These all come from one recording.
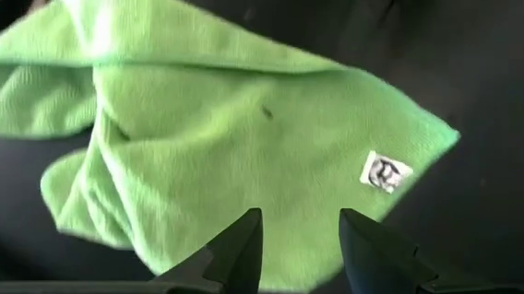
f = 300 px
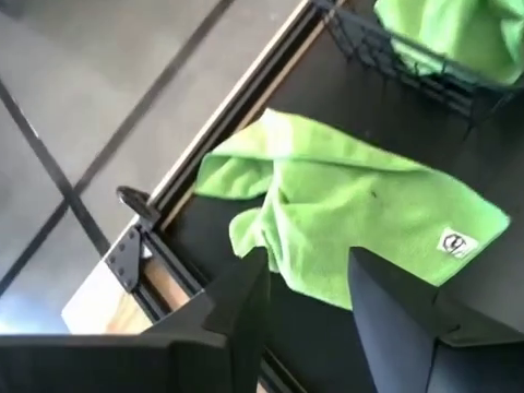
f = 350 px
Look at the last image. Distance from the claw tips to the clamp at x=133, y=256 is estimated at 373 millimeters.
